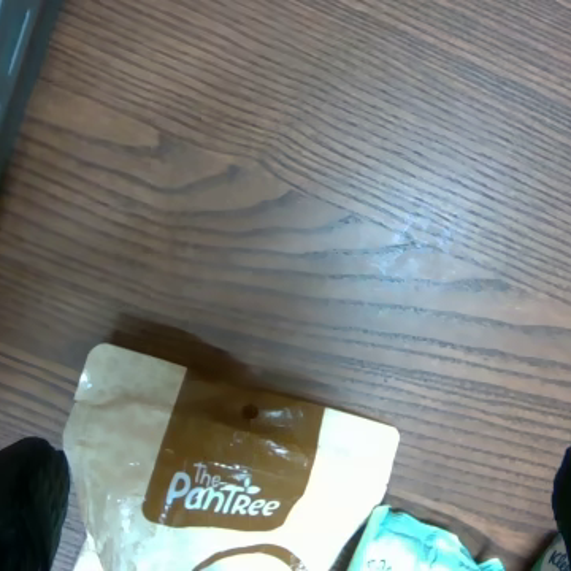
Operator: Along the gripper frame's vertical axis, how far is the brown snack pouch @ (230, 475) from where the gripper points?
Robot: down 103 mm
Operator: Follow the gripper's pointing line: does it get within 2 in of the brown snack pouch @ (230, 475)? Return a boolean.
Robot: false
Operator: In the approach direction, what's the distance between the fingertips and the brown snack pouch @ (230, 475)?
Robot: 97 mm
